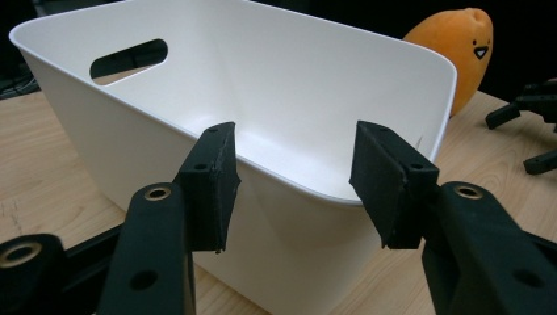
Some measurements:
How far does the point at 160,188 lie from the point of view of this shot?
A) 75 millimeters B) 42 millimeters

A

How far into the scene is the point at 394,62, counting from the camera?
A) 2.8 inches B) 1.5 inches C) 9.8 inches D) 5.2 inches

C

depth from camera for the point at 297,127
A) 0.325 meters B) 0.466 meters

A

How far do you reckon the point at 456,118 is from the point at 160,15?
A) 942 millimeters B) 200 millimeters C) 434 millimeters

C

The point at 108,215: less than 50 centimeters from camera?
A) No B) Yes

B

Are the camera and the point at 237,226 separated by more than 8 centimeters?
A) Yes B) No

A

